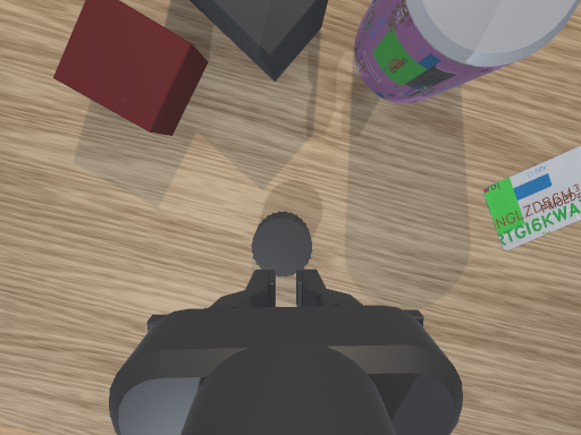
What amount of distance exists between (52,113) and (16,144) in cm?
3.7

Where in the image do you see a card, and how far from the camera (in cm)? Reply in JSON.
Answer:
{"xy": [537, 199], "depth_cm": 25.6}

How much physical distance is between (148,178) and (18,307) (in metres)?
0.15

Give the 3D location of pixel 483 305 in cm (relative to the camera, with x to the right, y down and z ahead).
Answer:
(15.6, 7.1, 27.2)

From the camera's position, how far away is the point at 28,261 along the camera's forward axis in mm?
265

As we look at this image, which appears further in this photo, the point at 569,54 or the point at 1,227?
the point at 1,227

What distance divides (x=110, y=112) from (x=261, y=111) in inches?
4.31

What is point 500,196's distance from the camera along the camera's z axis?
0.838 feet

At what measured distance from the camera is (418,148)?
0.25 m

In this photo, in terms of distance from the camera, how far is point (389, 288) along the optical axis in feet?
0.88

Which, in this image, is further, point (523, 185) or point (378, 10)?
point (523, 185)

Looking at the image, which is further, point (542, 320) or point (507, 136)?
point (542, 320)

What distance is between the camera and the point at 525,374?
0.931 ft

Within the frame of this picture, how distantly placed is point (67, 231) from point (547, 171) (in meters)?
0.37

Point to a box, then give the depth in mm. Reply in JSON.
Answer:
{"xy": [131, 65], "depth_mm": 199}

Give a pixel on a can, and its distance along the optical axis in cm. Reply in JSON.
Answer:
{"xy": [448, 41], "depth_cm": 13.5}

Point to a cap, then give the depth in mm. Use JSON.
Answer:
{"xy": [281, 244], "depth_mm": 233}

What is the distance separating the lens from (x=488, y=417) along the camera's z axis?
11.46 inches

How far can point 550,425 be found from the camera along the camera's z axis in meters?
0.29

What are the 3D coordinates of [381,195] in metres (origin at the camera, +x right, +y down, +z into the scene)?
(0.069, -0.017, 0.256)

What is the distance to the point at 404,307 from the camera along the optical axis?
0.27 meters
